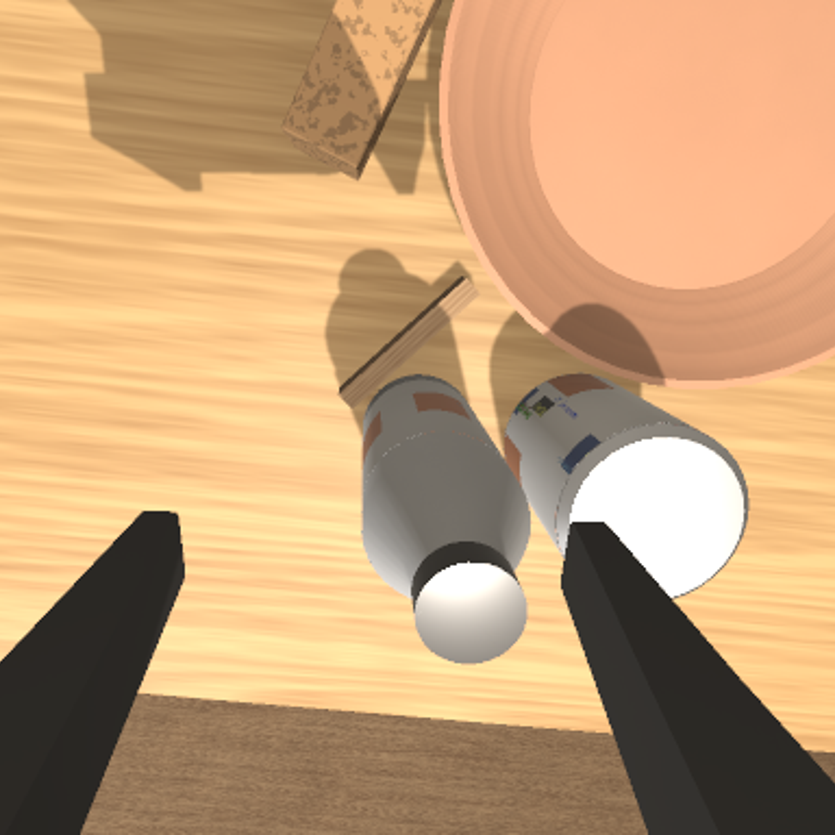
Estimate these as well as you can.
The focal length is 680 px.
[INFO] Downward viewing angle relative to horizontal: 75 deg
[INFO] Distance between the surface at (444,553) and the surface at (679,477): 4.6 in
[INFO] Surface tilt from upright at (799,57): 90 deg
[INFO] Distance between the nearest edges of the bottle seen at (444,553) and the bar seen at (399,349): 0.2 in
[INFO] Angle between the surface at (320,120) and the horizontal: 0 deg
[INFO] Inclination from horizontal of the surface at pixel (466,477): 66 deg
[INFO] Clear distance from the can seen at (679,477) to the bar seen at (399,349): 2.3 in
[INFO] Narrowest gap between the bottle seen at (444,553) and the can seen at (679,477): 0.6 in
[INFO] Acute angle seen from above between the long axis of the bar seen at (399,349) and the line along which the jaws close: 44 deg
